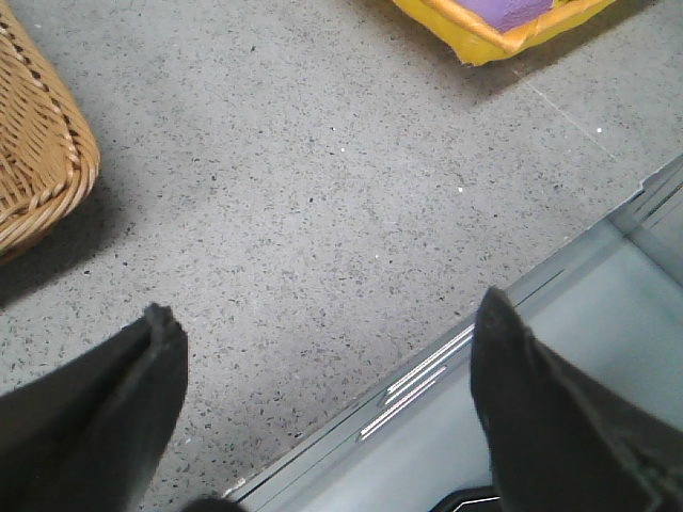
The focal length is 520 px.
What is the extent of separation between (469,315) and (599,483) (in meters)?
0.225

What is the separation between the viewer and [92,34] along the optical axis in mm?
379

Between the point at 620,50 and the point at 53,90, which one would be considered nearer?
the point at 53,90

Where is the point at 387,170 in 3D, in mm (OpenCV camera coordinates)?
(29, -40, 338)

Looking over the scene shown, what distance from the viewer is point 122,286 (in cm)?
28.4

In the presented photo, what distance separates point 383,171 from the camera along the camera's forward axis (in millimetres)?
337

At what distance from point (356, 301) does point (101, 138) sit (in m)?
0.192

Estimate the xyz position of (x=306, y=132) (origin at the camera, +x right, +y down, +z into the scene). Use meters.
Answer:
(-0.024, -0.066, 0.349)

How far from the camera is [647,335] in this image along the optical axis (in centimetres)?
99.4

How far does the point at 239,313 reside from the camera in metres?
0.282

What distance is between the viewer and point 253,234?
30.7 centimetres

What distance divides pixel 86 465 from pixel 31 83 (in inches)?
9.82

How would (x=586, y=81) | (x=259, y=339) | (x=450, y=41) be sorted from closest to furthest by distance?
(x=259, y=339) → (x=450, y=41) → (x=586, y=81)

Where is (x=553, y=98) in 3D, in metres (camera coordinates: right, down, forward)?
(0.152, -0.097, 0.381)

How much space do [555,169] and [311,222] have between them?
167 millimetres

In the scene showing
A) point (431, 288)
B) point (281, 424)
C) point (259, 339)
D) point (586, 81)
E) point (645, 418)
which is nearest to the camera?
point (645, 418)

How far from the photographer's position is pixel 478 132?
0.360 meters

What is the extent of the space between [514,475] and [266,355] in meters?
0.194

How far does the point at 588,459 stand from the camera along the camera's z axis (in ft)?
0.238

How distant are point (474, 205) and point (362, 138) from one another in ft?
0.282

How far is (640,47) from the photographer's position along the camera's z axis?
417 millimetres

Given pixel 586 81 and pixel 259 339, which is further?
pixel 586 81

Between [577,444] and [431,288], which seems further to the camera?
[431,288]
